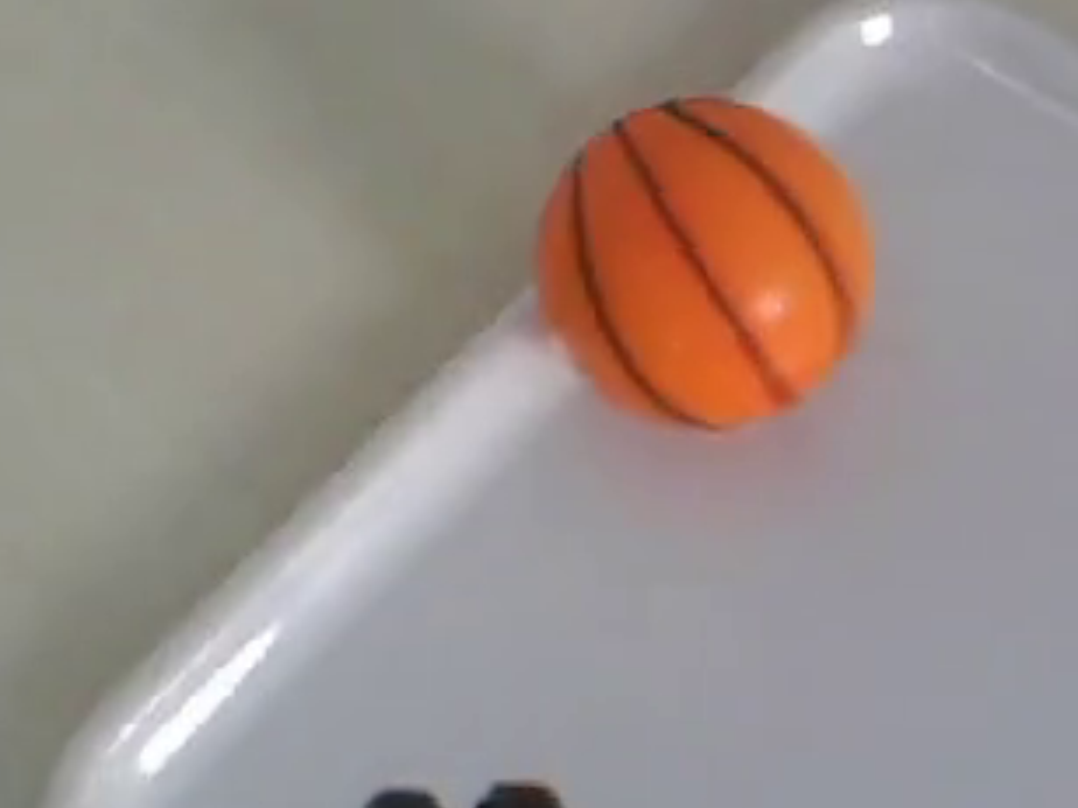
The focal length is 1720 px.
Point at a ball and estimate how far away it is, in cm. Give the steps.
Position in the image: (708, 264)
Endpoints: (587, 144), (824, 381)
Apparent span = sqrt((824 - 587)^2 + (381 - 144)^2) = 335 px
Physical span ≈ 5.8 cm
Depth = focal length * physical span / apparent span = 1720 * 5.8 / 335 = 29.8 cm
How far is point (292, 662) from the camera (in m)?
0.312
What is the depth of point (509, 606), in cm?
31.4
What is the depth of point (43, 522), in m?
0.329
